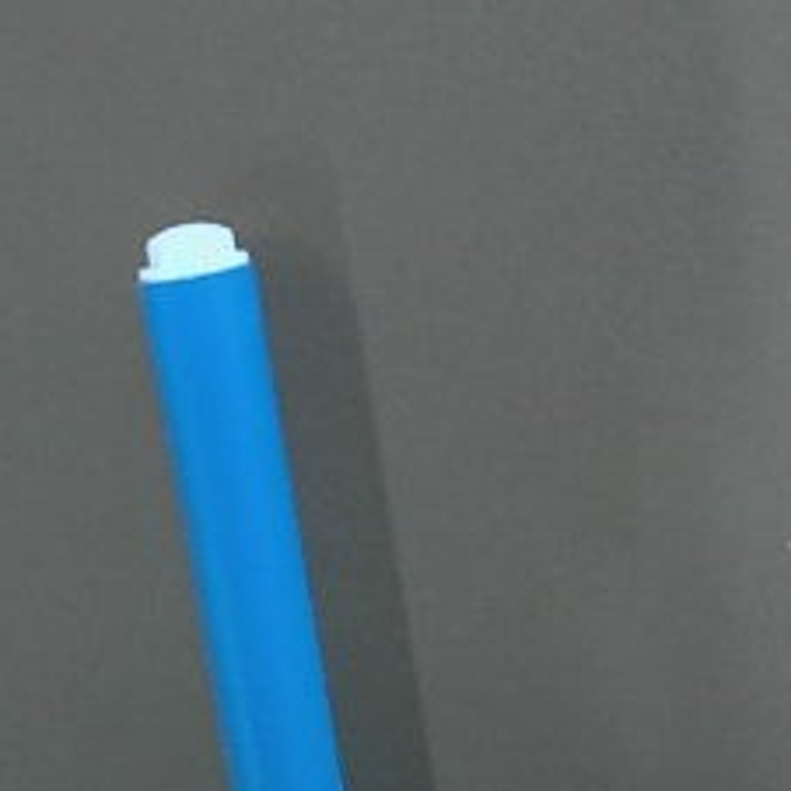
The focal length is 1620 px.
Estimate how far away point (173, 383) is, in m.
0.214
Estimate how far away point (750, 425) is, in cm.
21.8
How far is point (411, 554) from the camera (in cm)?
22.5
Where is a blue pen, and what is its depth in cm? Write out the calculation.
Pixel: (197, 285)
Edge pixels: (209, 656), (316, 638)
Span in the image = √((316 − 209)² + (656 − 638)²) = 109 px
Actual span ≈ 1.5 cm
Distance from the camera = focal length × actual span ÷ span in the image = 1620 × 1.5 ÷ 109 = 22.3 cm
